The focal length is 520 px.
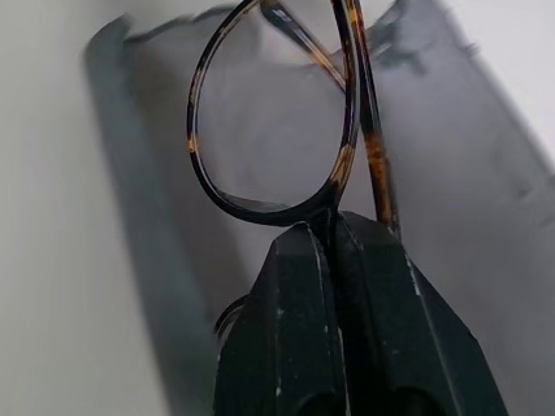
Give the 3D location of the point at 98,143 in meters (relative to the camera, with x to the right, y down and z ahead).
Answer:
(-0.054, -0.019, 0.154)

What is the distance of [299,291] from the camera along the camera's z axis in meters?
0.069

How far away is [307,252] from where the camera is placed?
0.258ft

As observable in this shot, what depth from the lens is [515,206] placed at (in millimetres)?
168

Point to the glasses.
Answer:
(276, 107)

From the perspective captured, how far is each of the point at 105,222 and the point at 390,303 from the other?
10.0 cm

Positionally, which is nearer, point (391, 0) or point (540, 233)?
point (540, 233)

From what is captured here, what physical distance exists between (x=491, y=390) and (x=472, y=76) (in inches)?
6.32

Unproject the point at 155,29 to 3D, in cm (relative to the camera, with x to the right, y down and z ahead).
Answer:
(-4.2, -6.2, 17.6)

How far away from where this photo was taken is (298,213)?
105mm

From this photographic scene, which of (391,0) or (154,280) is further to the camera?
(391,0)

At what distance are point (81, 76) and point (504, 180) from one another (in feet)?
0.473

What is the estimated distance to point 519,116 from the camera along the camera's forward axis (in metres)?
0.188

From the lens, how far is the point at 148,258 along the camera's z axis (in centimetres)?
14.0

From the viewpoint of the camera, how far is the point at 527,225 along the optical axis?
0.165 m

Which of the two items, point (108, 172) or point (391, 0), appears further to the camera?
point (391, 0)

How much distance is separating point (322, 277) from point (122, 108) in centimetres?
11.0

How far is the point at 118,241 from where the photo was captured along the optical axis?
14.1 cm
